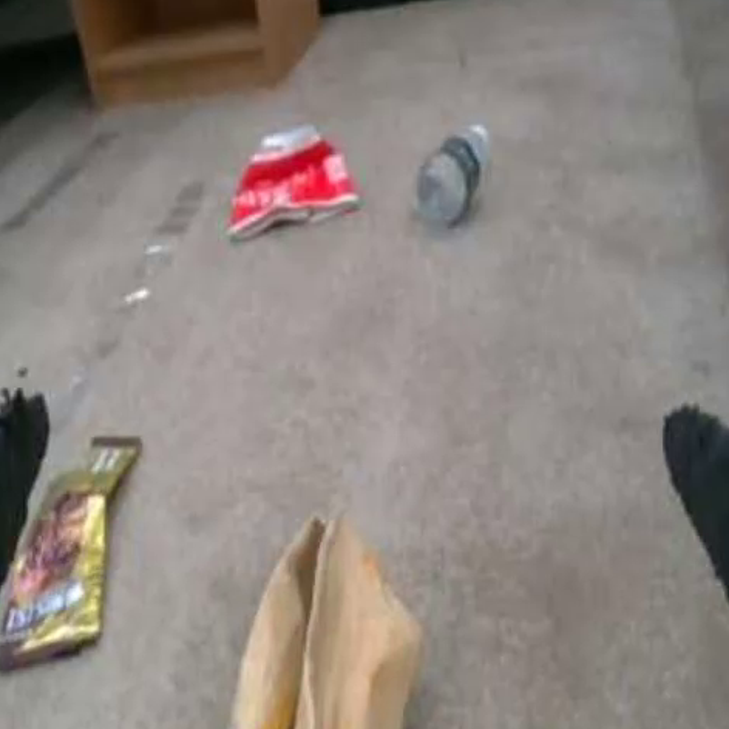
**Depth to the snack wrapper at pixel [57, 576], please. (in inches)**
22.7 inches

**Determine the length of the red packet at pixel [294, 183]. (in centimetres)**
14.2 centimetres

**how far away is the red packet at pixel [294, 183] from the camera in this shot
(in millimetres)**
962 millimetres

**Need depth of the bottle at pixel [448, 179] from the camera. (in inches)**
33.3 inches

